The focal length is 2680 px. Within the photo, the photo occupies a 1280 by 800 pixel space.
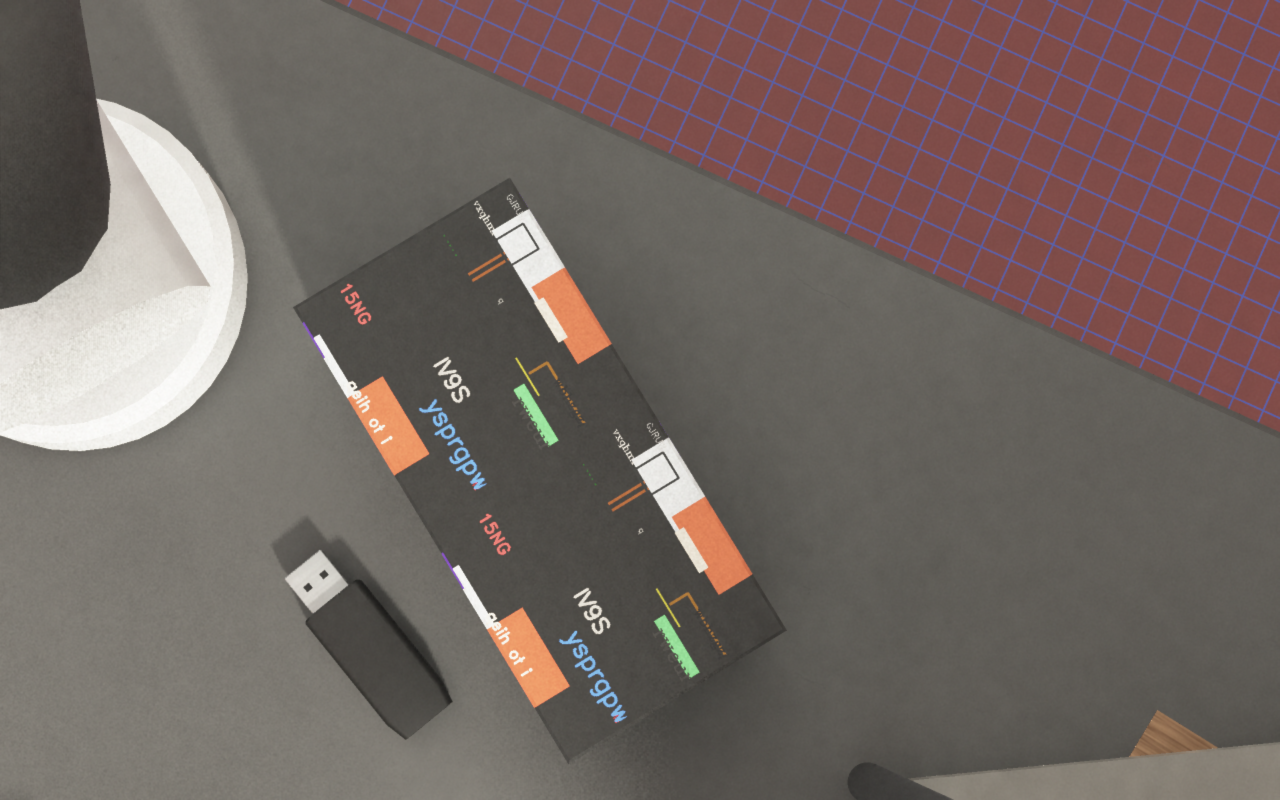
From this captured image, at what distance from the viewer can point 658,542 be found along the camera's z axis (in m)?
0.621

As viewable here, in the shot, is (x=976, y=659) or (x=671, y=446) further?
(x=976, y=659)

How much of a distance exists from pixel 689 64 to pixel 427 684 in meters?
0.907

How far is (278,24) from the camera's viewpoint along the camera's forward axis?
71.1 cm

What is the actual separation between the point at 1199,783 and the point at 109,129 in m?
0.319

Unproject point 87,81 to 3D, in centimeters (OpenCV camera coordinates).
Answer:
(-10.2, -5.9, 49.5)

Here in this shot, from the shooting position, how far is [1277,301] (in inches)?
60.77

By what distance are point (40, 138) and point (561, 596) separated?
0.644ft

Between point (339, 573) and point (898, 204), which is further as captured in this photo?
point (898, 204)

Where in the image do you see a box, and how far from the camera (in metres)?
[539, 470], 0.622 metres

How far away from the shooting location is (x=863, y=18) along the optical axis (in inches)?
61.19

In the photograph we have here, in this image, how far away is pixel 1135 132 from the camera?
1.551 m

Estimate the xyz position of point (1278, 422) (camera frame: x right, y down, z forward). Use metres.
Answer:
(0.366, 0.013, 1.537)

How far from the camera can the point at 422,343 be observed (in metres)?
0.624

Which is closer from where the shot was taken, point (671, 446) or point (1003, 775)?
point (671, 446)

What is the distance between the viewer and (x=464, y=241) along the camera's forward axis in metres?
0.626

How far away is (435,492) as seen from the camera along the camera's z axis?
621 mm

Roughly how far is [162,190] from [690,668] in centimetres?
18.2
